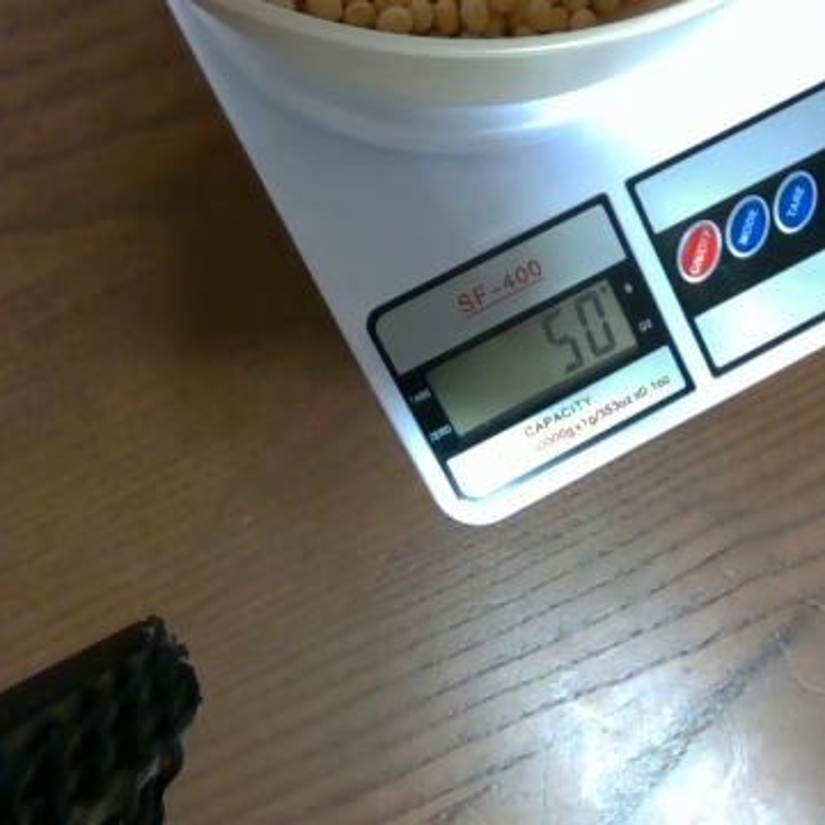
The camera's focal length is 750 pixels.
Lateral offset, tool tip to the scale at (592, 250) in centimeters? right by 1.7
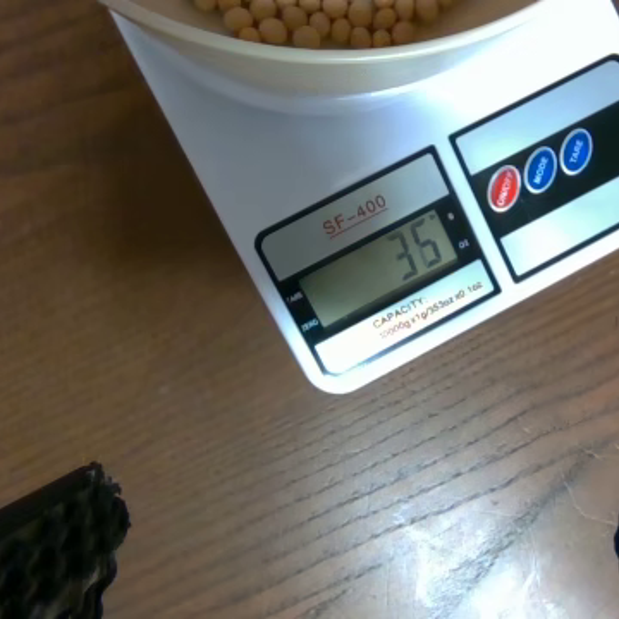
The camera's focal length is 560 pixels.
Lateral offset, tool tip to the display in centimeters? right by 1.3
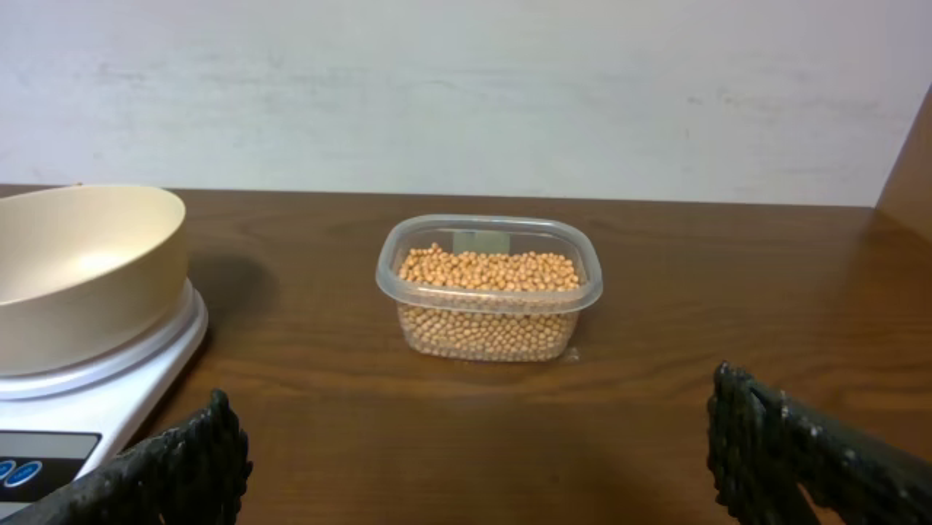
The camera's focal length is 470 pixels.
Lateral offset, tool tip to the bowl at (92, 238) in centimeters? left by 29.3
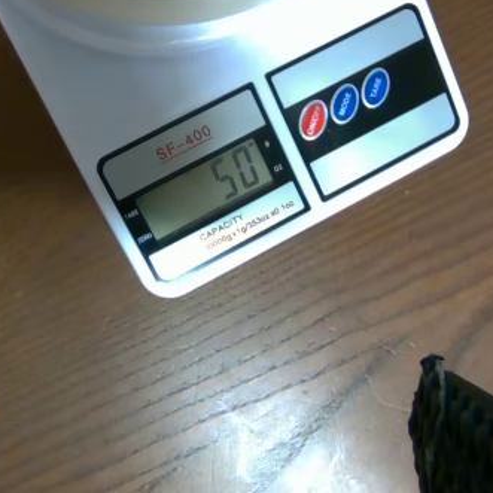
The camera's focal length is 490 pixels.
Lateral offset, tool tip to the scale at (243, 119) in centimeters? right by 1.7
